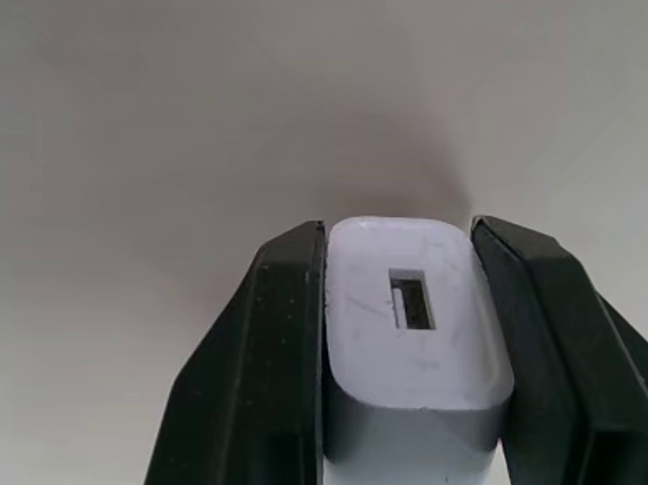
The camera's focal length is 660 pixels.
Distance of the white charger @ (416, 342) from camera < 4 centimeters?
no

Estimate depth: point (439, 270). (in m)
0.092 meters

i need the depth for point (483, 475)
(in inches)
3.3 inches

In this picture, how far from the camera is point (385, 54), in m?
0.090 meters

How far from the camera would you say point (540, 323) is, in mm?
73 millimeters

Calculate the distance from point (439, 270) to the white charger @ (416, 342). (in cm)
1.5 centimeters

